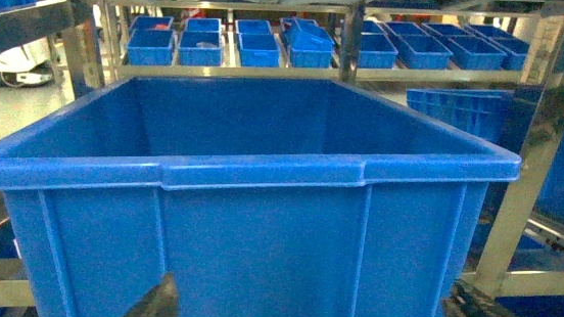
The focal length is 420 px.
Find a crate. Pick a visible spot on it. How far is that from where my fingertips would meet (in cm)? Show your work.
Where the fingertips would meet: pixel (308, 304), depth ≈ 10.0 cm
Crate: pixel (243, 250), depth ≈ 27.7 cm
Forward = object depth - fingertip depth = 27.7 - 10.0 = 17.7 cm
Right of the fingertips ≈ -2.8 cm
Down from the fingertips ≈ 0.4 cm
Total distance = √(forward² + right² + down²) = √(17.7² + (-2.8)² + 0.4²) = 17.9 cm
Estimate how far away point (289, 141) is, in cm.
71.5
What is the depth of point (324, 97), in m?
0.694
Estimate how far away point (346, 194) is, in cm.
26.4
